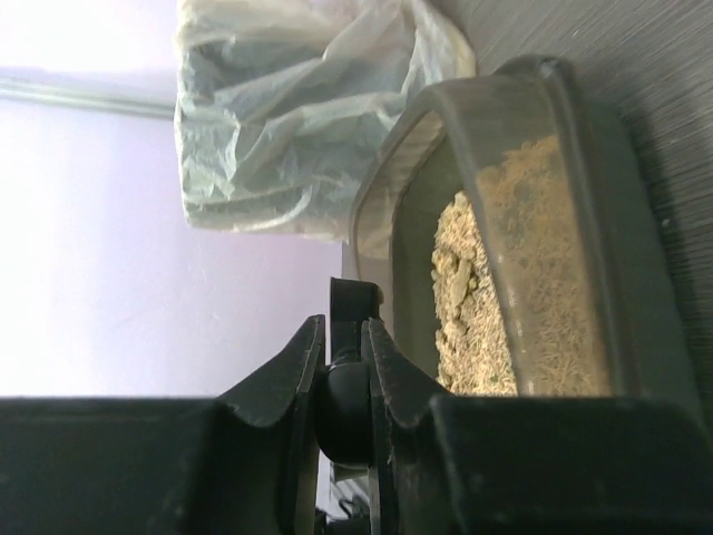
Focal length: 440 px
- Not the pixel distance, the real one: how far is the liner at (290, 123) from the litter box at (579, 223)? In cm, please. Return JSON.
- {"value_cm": 28.8}
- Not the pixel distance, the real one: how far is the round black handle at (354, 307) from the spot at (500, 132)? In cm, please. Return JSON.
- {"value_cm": 11.0}
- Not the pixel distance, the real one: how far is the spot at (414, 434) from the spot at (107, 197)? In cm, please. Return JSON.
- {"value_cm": 99.7}
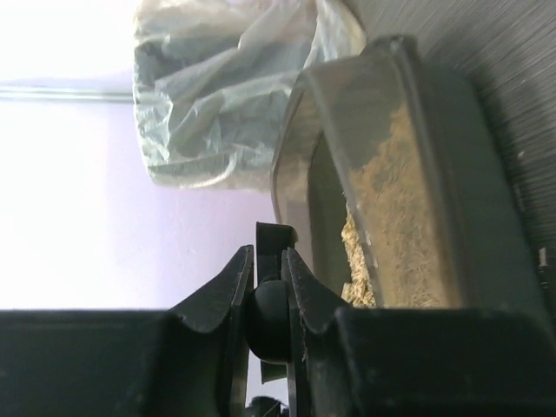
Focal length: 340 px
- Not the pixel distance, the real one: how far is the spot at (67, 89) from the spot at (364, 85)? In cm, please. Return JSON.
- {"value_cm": 100.1}
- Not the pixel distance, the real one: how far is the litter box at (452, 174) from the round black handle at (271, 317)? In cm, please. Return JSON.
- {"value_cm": 12.5}
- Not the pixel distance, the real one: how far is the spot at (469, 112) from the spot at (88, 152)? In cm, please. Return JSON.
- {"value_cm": 96.8}
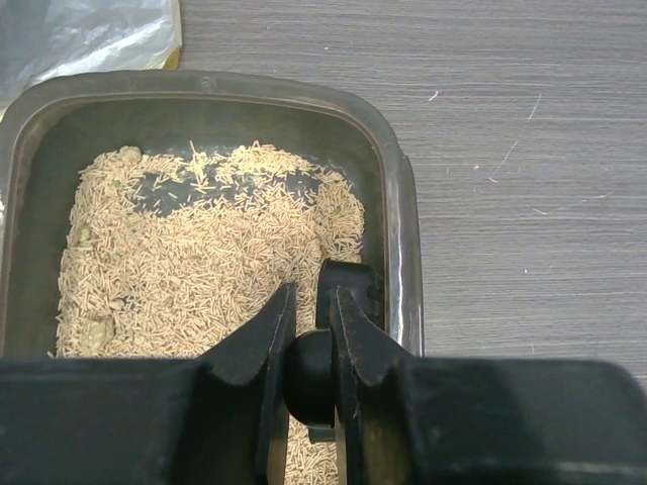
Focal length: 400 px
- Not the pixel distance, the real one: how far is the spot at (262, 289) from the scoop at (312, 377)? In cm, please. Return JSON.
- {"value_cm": 20.4}
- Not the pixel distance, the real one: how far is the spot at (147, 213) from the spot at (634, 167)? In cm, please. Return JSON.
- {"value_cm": 41.6}
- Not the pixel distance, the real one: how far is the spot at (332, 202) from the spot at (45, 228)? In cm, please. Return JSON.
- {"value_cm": 19.8}
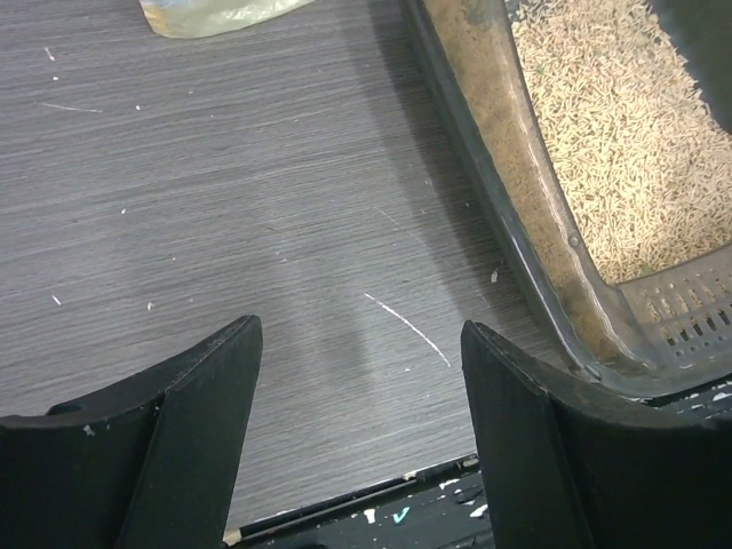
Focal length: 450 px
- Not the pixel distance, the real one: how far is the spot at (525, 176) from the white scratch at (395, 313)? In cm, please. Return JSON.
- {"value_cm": 12.3}
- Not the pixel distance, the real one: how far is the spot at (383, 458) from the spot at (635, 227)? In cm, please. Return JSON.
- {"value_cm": 24.5}
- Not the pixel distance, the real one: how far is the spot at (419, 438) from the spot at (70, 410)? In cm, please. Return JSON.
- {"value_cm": 26.1}
